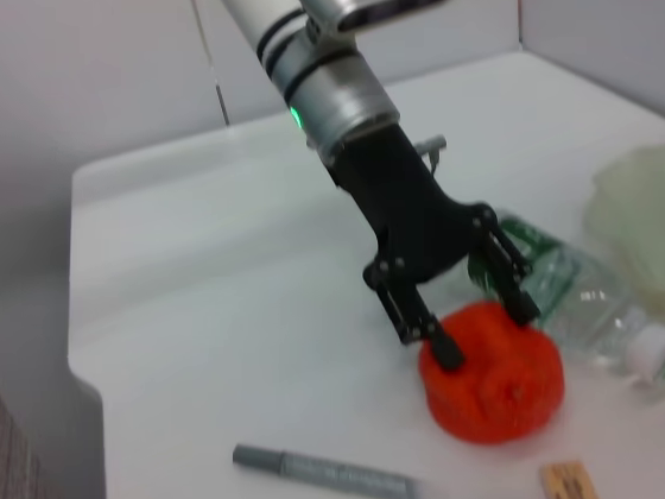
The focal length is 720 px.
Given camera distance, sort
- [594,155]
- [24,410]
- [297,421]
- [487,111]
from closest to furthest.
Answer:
[297,421]
[594,155]
[487,111]
[24,410]

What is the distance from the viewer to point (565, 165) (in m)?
0.684

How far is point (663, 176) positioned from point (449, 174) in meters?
0.206

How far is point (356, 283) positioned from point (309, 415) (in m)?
0.144

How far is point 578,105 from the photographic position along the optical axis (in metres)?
0.793

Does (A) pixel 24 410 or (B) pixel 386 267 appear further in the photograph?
(A) pixel 24 410

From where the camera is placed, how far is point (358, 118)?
16.45 inches

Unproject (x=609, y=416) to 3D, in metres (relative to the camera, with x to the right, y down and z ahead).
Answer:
(0.164, 0.099, 0.421)

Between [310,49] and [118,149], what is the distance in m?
0.522

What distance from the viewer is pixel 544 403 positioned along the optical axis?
0.397 m

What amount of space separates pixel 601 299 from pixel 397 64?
0.545 metres

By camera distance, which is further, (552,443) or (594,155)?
(594,155)

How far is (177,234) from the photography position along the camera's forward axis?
2.280 ft

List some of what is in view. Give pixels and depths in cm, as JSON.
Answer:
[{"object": "orange", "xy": [499, 380], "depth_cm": 39.1}]

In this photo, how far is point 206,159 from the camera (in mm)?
834

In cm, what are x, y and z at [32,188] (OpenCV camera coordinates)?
(-35.1, -7.1, 86.6)

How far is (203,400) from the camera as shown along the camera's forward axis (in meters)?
0.492

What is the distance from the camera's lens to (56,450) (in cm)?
104.6
